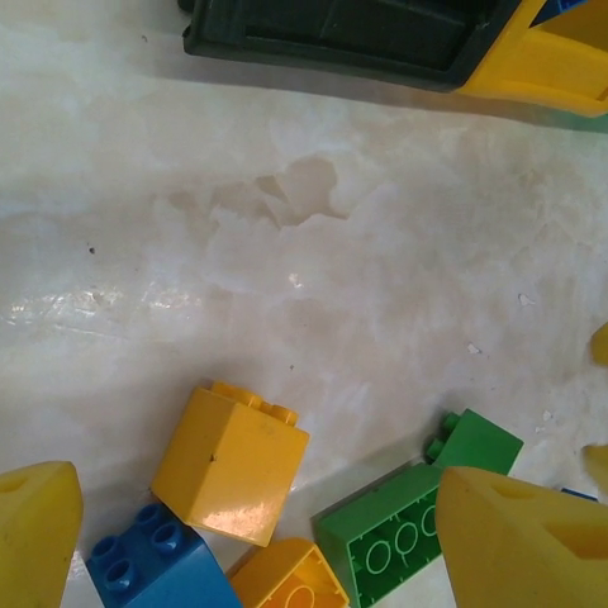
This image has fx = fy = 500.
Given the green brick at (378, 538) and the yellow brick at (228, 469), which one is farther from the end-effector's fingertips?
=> The green brick.
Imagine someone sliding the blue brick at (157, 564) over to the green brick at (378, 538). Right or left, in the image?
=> Right.
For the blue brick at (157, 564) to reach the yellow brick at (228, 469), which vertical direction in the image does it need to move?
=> Up.
